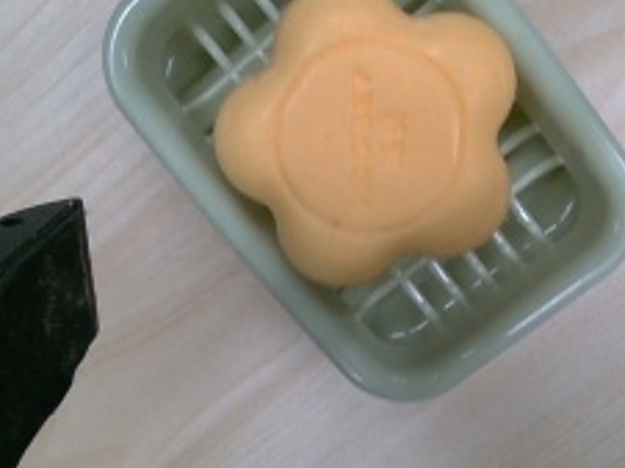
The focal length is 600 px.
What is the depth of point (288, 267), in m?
0.143
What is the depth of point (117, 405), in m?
0.191
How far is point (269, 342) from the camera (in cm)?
18.3
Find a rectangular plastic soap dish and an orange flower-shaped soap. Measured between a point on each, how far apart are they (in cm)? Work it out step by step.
Rectangular plastic soap dish: at (410, 328), depth ~ 15.9 cm
Orange flower-shaped soap: at (358, 131), depth ~ 11.9 cm
Difference across the image ~ 4.8 cm
Depth difference = 15.9 - 11.9 = 4.0 cm
Total distance = sqrt(difference across the image**2 + depth difference**2) = sqrt(4.8**2 + 4.0**2) = 6.2 cm
